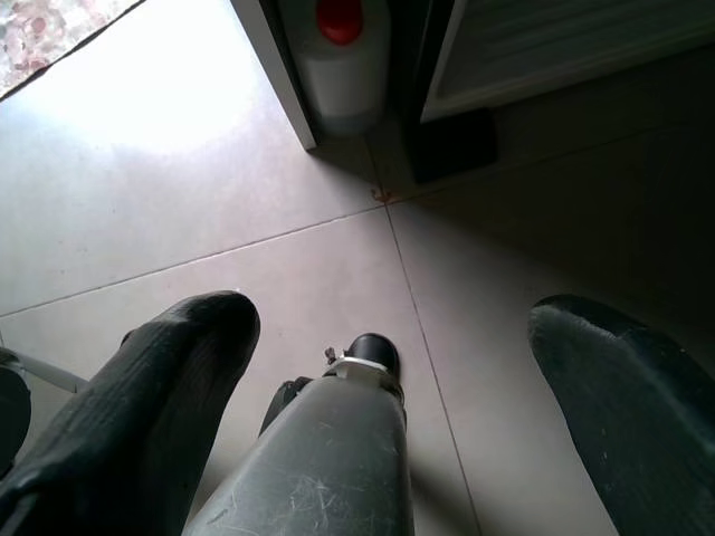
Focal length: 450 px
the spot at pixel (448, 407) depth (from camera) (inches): 23
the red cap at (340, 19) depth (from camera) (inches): 15
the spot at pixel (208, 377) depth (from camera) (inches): 3
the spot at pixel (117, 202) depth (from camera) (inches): 25
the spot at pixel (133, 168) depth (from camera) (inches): 25
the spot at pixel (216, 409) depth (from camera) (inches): 3
